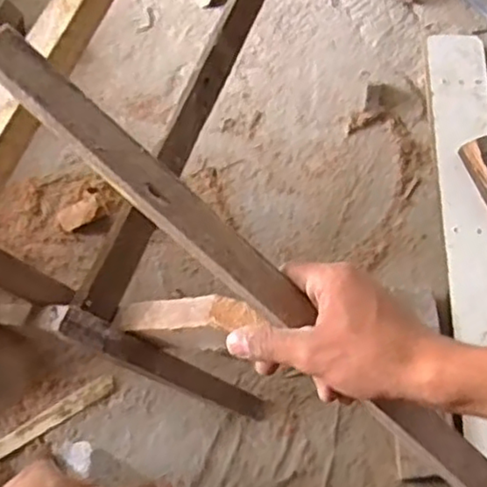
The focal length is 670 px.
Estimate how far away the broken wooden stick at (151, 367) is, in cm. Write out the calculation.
Opposite edges: (42, 309), (263, 412)
Physical span: about 20.0 cm
Apparent span = sqrt((263 - 42)^2 + (412 - 309)^2) = 244 px
Distance from the camera = focal length * physical span / apparent span = 670 * 20.0 / 244 = 54.9 cm
